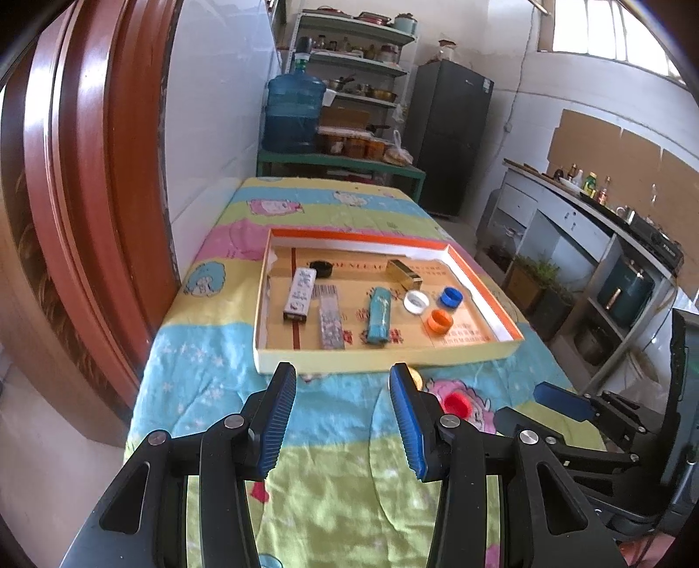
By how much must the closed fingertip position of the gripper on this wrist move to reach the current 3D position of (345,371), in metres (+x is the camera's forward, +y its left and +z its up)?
(0.105, -0.002, -0.029)

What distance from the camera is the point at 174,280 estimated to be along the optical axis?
284 millimetres

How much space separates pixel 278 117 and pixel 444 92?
152.8cm

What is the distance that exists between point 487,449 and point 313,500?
13.8 cm

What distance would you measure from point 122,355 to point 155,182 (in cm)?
20.2

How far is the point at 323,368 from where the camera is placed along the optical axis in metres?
0.23

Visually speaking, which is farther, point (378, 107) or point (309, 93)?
point (378, 107)

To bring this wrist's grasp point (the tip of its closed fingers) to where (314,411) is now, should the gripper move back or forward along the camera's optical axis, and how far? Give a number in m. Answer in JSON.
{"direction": "forward", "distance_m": 0.074}

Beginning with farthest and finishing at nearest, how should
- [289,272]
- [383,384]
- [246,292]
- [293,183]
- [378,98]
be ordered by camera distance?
[378,98], [293,183], [289,272], [246,292], [383,384]

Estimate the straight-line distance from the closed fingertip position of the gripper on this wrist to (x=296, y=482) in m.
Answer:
0.10

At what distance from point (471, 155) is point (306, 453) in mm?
2580

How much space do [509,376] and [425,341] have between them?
11.5 centimetres

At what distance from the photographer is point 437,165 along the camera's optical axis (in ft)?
6.67

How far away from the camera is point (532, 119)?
4.643 ft

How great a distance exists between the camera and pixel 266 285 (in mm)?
309

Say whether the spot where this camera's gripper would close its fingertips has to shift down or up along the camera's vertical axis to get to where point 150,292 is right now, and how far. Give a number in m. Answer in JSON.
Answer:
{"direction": "up", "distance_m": 0.042}

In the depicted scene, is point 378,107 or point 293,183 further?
point 378,107

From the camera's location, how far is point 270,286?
1.016ft

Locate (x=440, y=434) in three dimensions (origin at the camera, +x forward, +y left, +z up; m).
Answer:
(0.073, -0.030, -0.042)

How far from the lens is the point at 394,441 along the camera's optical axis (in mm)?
193

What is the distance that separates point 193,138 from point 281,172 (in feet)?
5.42

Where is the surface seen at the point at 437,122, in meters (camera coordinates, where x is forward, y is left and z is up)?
(1.778, -0.763, 1.450)

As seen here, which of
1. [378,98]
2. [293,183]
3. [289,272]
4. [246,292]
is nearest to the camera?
[246,292]

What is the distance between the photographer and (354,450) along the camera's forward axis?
183mm

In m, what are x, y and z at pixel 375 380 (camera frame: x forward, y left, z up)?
(0.238, -0.029, -0.074)

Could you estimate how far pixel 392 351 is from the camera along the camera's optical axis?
22.7 centimetres

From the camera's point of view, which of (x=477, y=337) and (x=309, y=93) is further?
(x=309, y=93)
